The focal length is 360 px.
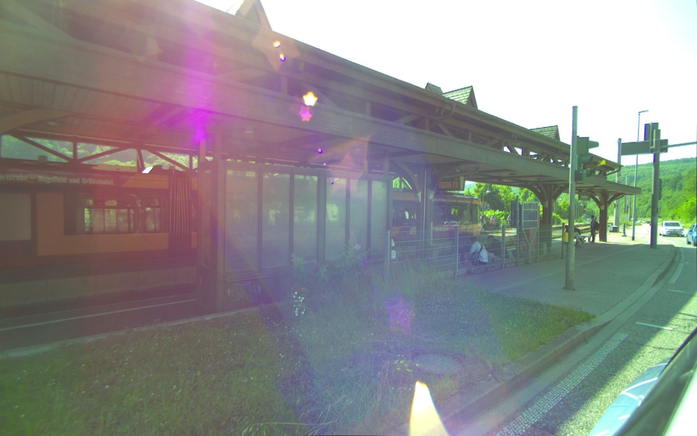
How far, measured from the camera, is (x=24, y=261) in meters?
10.6

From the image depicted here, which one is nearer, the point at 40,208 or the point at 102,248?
the point at 40,208

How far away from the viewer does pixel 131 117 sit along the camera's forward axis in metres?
5.41

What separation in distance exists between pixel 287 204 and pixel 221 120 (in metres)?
1.62

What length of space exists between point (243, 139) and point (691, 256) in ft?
59.8

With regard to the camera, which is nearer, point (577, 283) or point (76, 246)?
point (577, 283)

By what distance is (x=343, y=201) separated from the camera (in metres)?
6.82

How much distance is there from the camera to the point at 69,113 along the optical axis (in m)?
5.17

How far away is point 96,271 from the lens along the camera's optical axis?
9.80 m

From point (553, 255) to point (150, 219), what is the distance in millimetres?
14645

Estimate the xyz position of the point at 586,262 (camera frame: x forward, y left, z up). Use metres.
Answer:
(12.34, -8.32, -1.60)

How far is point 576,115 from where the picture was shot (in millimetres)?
7643

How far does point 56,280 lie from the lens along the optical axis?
29.7 ft

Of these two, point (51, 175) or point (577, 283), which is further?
point (51, 175)

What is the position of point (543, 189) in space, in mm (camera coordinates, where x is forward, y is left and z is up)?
(16938, -9410, 1090)

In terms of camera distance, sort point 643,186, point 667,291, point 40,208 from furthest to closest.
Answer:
point 643,186 > point 40,208 > point 667,291

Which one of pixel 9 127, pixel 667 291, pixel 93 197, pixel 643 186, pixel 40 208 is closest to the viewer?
pixel 9 127

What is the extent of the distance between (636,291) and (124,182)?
48.0ft

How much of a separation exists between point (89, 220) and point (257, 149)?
7.33 m

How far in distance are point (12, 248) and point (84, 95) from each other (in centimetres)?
912

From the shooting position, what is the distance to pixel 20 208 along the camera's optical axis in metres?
10.6

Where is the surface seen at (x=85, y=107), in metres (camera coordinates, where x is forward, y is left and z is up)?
(4.93, 3.54, 1.40)

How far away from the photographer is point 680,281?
8.91 meters
